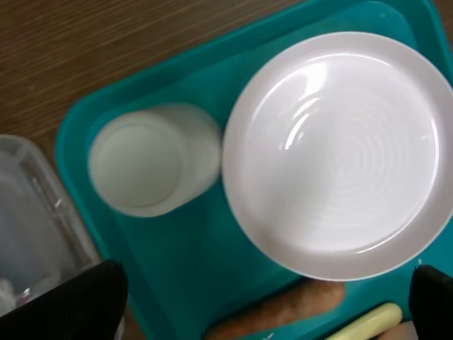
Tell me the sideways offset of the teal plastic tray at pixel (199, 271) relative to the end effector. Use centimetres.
Left 6 centimetres

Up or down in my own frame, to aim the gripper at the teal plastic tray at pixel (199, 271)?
Down

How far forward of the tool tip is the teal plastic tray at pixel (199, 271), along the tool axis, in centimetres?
Approximately 13 centimetres

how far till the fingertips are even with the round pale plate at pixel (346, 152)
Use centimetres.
Approximately 16 centimetres

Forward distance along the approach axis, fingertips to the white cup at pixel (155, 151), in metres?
Approximately 0.08 metres

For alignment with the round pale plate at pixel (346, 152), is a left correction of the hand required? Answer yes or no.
No

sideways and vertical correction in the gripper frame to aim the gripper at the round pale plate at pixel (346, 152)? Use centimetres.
Right 6 centimetres and down 3 centimetres

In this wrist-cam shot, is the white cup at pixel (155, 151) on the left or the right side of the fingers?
Left

